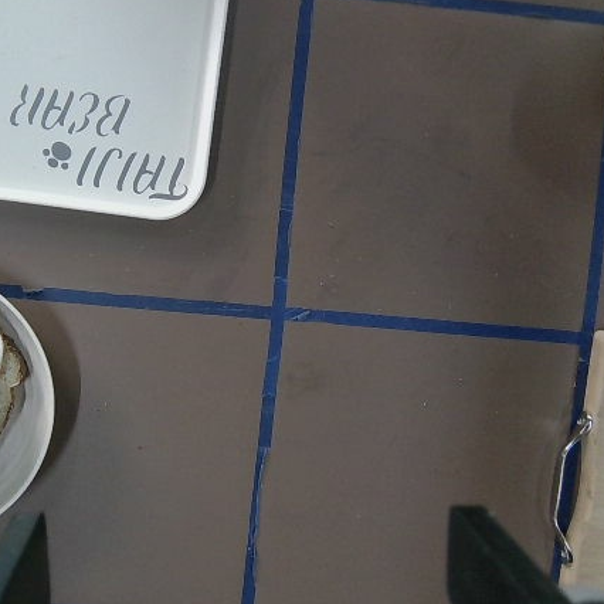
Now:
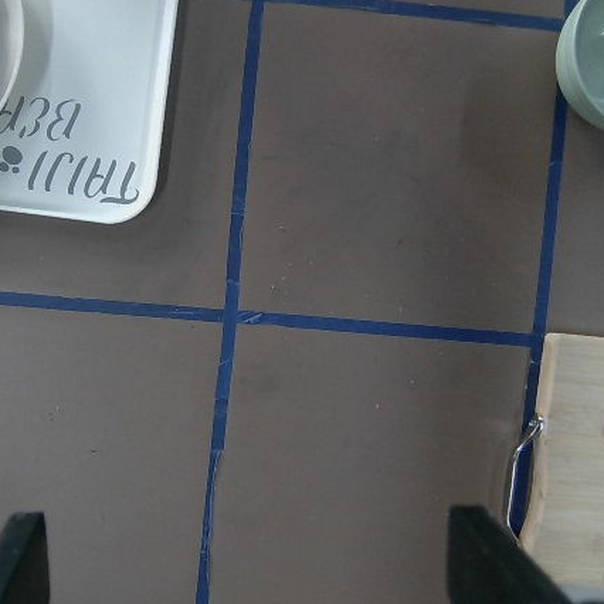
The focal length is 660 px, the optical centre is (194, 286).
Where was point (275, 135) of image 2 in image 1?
[325, 131]
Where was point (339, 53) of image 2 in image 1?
[390, 48]
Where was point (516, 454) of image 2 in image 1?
[564, 453]
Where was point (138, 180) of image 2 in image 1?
[187, 176]
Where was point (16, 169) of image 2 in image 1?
[65, 165]
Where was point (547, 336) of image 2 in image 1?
[597, 334]
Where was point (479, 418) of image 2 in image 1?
[527, 417]
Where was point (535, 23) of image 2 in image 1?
[588, 17]
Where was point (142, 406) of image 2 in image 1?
[189, 402]
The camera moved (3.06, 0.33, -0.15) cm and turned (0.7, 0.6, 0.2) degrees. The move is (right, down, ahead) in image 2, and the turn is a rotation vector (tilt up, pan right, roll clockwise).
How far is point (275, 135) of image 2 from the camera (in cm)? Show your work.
Same point in image 1: (325, 131)
Lens distortion: small
Corrected for the turn = (325, 131) rotated by (-0.7, -0.6, -0.2) degrees = (317, 139)
Disparity in x = 317 - 275 = 42 px
Pixels from centre = 317 - 194 = 123 px
Depth = (focal length * move right - pixels from centre * move ahead) / disparity = (660 * 3.06 - 123 * (-0.15)) / 42 = (2019.6 - (-18.45)) / 42 = 2038.05 / 42 = 48.5 cm
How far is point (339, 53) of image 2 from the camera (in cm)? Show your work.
Same point in image 1: (390, 48)
Lens distortion: small
Corrected for the turn = (390, 48) rotated by (-0.7, -0.6, -0.2) degrees = (381, 57)
Disparity in x = 381 - 339 = 42 px
Pixels from centre = 381 - 194 = 187 px
Depth = (focal length * move right - pixels from centre * move ahead) / disparity = (660 * 3.06 - 187 * (-0.15)) / 42 = (2019.6 - (-28.05)) / 42 = 2047.65 / 42 = 48.8 cm
